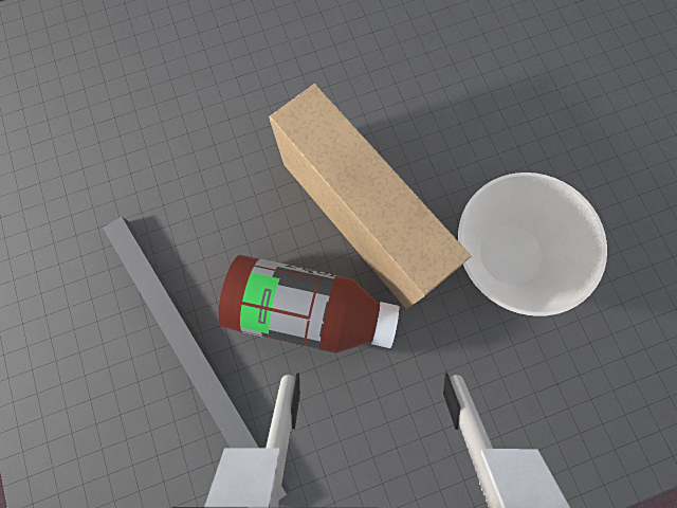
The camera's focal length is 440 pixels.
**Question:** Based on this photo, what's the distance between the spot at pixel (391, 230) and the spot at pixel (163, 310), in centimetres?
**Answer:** 18.0

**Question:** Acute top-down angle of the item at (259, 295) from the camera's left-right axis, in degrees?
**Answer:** 12

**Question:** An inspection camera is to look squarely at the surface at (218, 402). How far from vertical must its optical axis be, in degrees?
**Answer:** 0

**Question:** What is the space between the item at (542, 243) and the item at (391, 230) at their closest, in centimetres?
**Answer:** 0.4

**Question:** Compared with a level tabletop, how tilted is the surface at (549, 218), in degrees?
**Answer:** 54

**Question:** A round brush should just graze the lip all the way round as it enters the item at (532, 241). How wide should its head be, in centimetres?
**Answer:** 9.7

